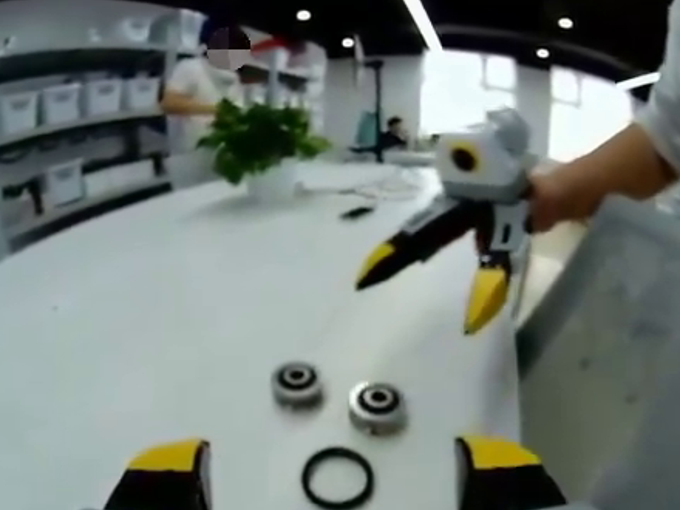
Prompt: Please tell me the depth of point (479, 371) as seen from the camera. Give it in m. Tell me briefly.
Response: The depth of point (479, 371) is 0.265m.

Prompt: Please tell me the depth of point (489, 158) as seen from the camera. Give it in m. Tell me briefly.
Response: The depth of point (489, 158) is 0.242m.

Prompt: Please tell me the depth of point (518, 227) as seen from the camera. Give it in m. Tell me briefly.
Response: The depth of point (518, 227) is 0.246m.

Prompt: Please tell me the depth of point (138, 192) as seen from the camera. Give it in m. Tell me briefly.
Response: The depth of point (138, 192) is 2.399m.

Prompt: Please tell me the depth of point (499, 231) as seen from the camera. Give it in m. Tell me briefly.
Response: The depth of point (499, 231) is 0.242m.

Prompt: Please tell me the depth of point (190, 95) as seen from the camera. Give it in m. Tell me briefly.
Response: The depth of point (190, 95) is 1.373m.

